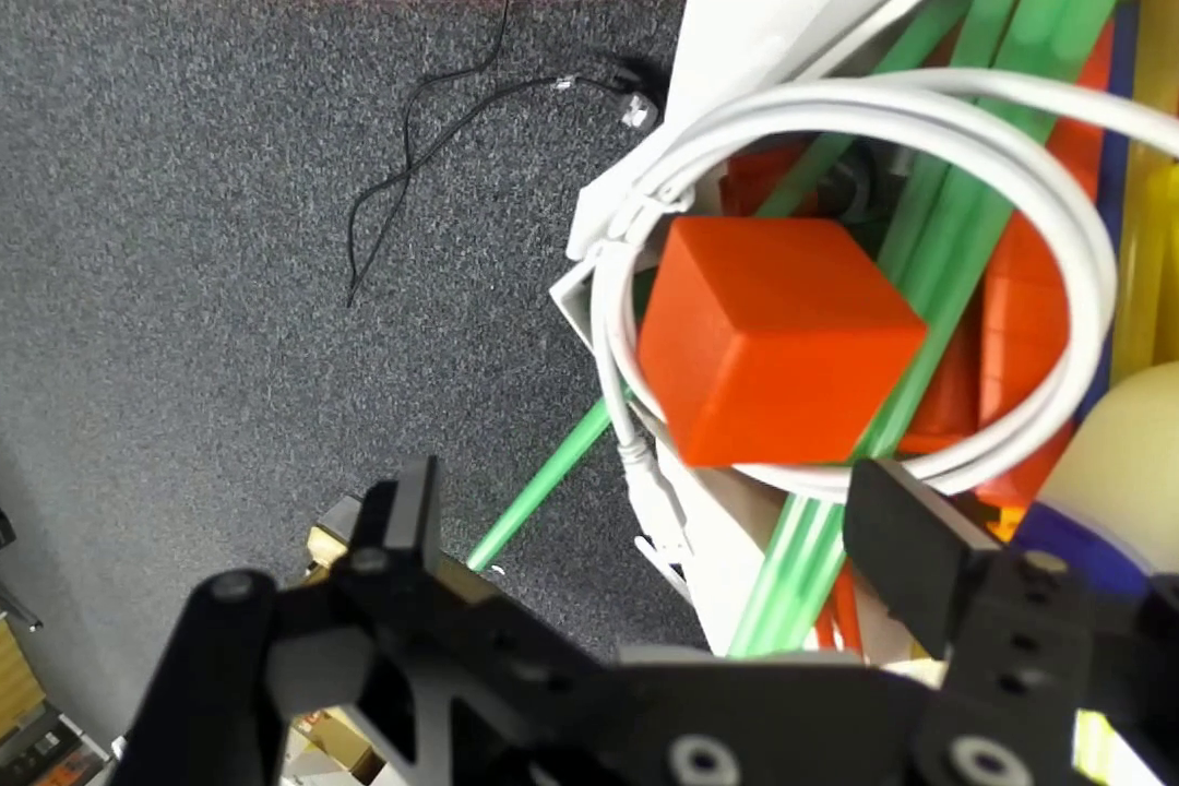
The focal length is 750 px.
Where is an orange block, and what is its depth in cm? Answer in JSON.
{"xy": [782, 334], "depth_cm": 17.3}
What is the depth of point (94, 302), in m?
2.248
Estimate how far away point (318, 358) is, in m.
1.774
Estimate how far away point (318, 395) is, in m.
1.855
